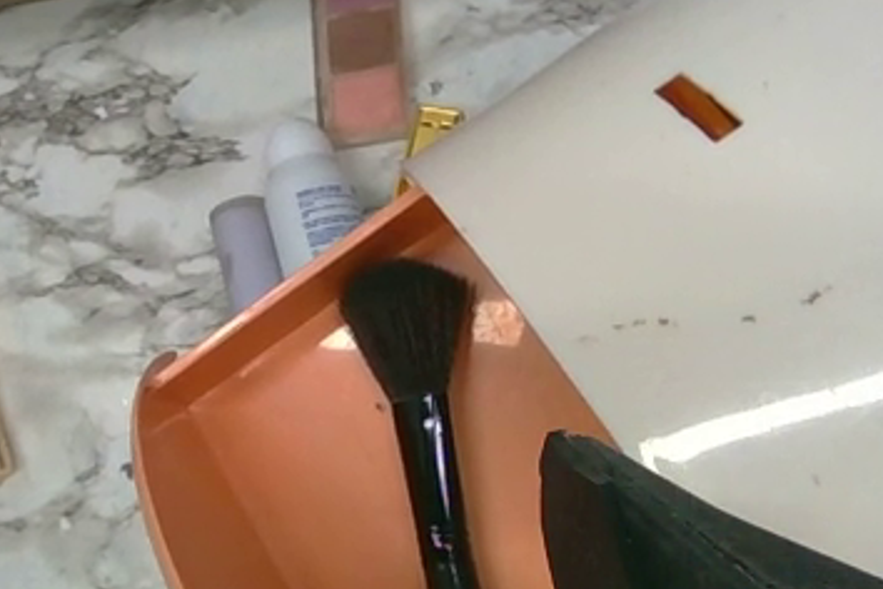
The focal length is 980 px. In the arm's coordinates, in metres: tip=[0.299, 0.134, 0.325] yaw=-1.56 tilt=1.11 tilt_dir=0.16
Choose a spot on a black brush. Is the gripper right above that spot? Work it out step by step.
Black brush: pixel (407, 308)
Where the gripper would land: (420, 500)
Error right in the image: about 0.001 m
Error up in the image: about 0.051 m
Image right, in the arm's axes = (cos(yaw), sin(yaw)) = (cos(-1.56), sin(-1.56)) = (0.011, -1.000)
Image up, in the arm's axes = (-sin(yaw), cos(yaw)) = (1.000, 0.011)
Move = error right * image right + error up * image up = 0.001 * (0.011, -1.000) + 0.051 * (1.000, 0.011) = (0.051, 0.000) m
Goal = tip + move = (0.299, 0.134) + (0.051, 0.000) = (0.350, 0.134) m
Distance to move = sqrt(0.051^2 + 0.000^2) = 0.051 m
Lined up (within 0.02 m)? 0.051 >= 0.02, so no
